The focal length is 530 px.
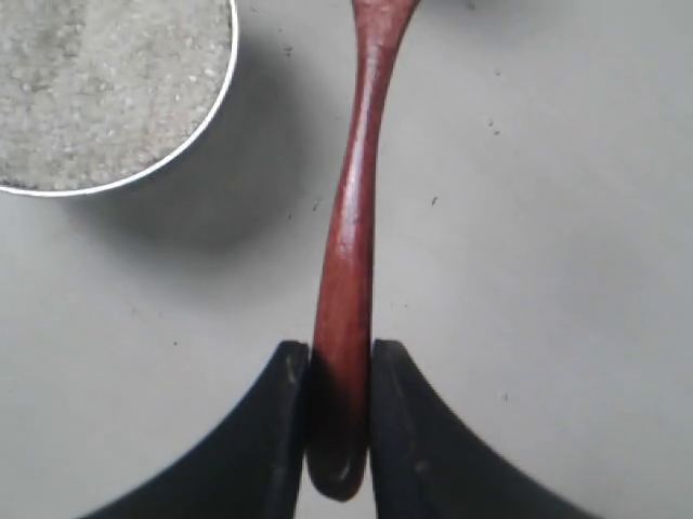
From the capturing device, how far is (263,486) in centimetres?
6.5

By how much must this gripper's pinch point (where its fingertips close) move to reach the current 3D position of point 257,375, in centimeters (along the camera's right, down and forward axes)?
(-4.5, 4.0, 15.6)

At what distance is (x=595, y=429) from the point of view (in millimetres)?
304

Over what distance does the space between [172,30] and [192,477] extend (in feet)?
0.66

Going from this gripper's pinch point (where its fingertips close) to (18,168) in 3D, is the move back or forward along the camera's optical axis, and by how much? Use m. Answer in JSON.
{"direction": "forward", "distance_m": 0.087}

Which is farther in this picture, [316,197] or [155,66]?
[316,197]

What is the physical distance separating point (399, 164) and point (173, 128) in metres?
0.12

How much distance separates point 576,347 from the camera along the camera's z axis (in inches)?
11.97

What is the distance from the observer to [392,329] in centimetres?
28.8

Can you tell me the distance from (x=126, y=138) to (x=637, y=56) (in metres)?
0.29

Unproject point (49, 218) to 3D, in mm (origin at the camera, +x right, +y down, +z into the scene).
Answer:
(-144, -9, 263)

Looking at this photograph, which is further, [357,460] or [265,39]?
[265,39]

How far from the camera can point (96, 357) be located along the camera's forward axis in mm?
264

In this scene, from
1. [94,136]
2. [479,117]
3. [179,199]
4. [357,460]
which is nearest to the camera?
[357,460]

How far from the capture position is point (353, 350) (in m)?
0.11

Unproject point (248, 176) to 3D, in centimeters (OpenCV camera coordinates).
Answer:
(-5.0, -3.2, 27.9)

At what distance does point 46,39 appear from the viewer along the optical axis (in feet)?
0.72

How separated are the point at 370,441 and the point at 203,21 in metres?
0.18

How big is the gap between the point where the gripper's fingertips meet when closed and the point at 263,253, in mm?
165

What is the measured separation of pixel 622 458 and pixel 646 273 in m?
0.11

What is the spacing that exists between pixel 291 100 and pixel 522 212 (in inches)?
5.61

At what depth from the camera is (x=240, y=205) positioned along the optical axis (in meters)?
0.28

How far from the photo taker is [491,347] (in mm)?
296

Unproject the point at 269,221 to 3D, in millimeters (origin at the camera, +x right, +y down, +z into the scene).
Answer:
(-40, -9, 279)

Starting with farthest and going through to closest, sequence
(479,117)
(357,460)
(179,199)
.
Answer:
1. (479,117)
2. (179,199)
3. (357,460)

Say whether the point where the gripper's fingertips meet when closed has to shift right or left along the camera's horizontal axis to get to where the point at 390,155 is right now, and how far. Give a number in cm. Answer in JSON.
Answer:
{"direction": "right", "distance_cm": 2.5}

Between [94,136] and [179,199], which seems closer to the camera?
[94,136]
